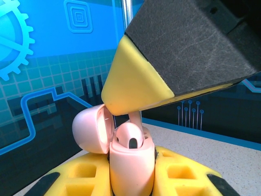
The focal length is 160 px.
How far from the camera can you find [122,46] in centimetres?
6.9

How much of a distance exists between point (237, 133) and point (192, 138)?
187 millimetres

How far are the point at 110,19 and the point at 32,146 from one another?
24.35 inches

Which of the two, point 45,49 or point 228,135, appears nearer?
point 45,49

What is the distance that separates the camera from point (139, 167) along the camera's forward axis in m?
0.063

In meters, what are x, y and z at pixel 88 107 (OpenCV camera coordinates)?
(-0.186, 0.043, 0.694)

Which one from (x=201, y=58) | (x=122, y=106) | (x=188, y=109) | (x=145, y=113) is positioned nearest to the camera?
(x=201, y=58)

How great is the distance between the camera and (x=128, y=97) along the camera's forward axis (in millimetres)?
76

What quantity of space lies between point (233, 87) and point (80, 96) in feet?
2.027

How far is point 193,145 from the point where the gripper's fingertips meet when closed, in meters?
0.621

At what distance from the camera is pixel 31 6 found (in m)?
0.490

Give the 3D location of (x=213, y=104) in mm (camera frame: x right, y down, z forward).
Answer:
(363, 27, 686)

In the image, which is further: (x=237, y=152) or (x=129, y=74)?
(x=237, y=152)

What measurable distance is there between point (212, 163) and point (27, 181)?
625mm

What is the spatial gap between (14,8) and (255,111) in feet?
2.895

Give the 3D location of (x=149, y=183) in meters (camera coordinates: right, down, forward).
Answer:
(0.008, 0.035, 0.064)

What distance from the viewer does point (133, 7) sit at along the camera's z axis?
2.564 feet

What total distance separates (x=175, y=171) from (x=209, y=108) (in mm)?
717

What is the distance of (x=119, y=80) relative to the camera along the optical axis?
0.251 feet

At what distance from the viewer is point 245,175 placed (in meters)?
0.475

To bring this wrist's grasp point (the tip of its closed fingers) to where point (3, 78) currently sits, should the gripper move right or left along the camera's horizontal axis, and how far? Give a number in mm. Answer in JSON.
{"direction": "left", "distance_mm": 367}

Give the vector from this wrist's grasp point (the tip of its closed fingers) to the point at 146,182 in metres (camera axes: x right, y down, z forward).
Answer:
(0.005, 0.000, -0.030)

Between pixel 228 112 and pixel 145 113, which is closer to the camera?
pixel 228 112

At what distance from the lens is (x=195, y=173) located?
61mm

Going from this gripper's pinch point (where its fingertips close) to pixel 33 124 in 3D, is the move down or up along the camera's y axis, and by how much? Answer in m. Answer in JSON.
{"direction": "down", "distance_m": 0.056}

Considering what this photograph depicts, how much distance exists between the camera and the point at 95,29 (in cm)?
68.2

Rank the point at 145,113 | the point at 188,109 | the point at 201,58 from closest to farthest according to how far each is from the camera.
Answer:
the point at 201,58 < the point at 188,109 < the point at 145,113
